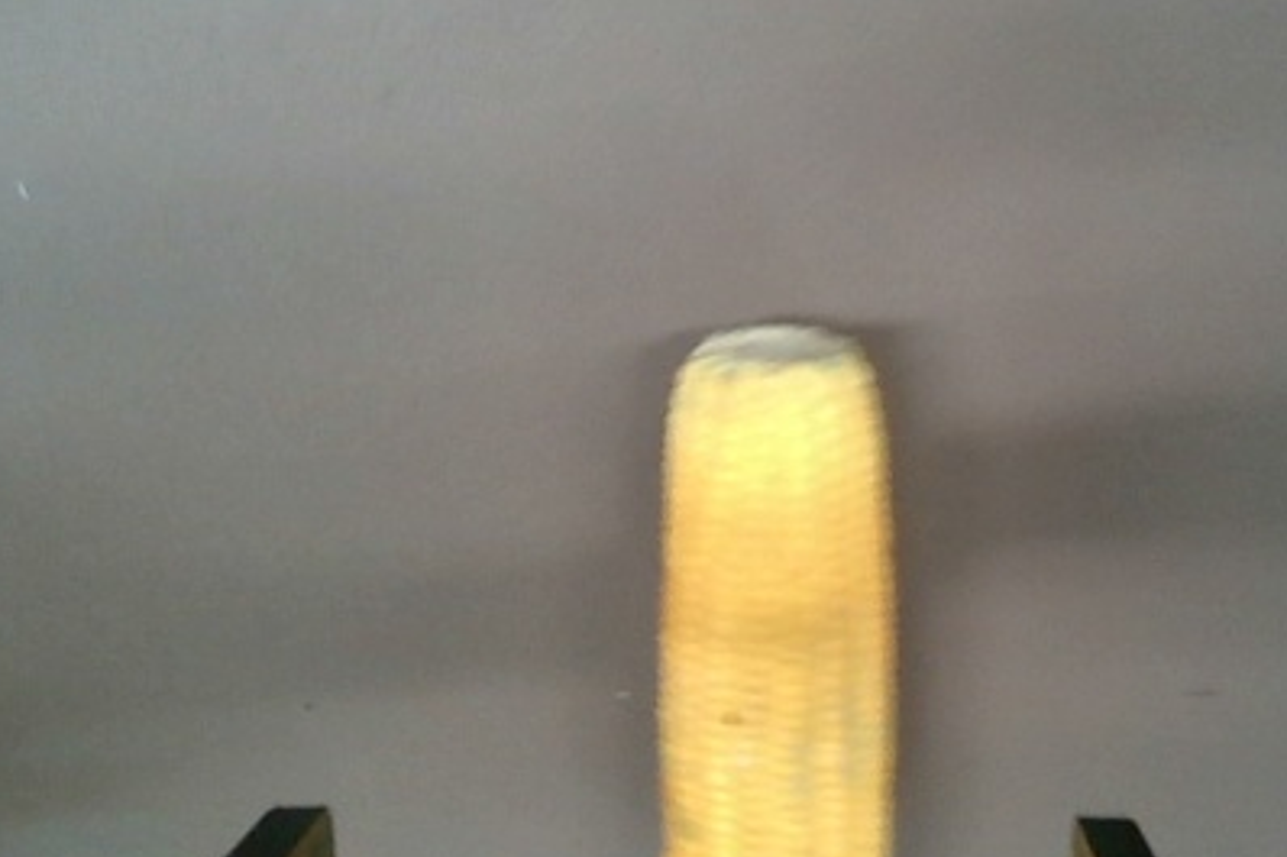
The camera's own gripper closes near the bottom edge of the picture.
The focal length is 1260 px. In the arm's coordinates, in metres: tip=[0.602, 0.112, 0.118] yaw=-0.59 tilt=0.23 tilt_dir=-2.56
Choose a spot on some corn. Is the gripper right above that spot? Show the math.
Corn: at (780, 677)
Where the gripper would land: (772, 571)
Offset right in the picture ≈ 0.001 m
Offset up in the picture ≈ -0.022 m
Picture right, in the arm's axes = (cos(yaw), sin(yaw)) = (cos(-0.59), sin(-0.59)) = (0.831, -0.556)
Picture up, in the arm's axes = (-sin(yaw), cos(yaw)) = (0.556, 0.831)
Move = offset right * picture right + offset up * picture up = 0.001 * (0.831, -0.556) + (-0.022) * (0.556, 0.831) = (-0.011, -0.019) m
New position = tip + move = (0.602, 0.112) + (-0.011, -0.019) = (0.591, 0.093) m
Distance to move = sqrt((-0.011)^2 + (-0.019)^2) = 0.022 m
Lined up (within 0.02 m)? 0.022 >= 0.02, so no
